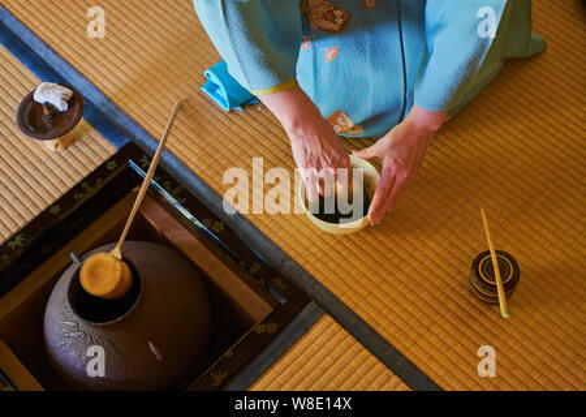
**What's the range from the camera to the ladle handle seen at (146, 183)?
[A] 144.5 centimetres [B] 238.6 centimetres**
A

